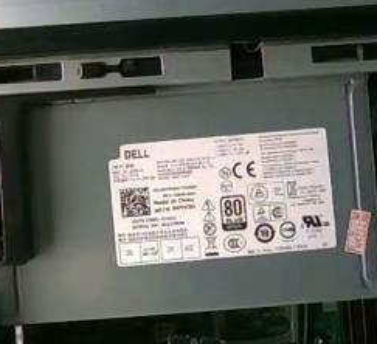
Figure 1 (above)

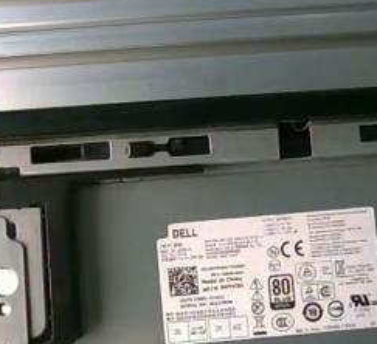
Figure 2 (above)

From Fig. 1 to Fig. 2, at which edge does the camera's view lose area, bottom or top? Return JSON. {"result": "bottom"}
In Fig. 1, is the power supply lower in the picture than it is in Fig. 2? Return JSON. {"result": "no"}
